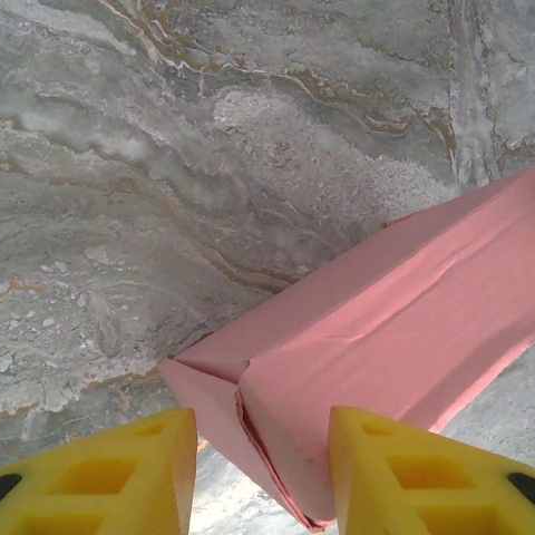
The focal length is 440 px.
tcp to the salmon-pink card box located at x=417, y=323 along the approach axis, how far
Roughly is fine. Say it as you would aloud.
three centimetres
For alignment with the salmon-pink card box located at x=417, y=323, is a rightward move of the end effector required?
yes
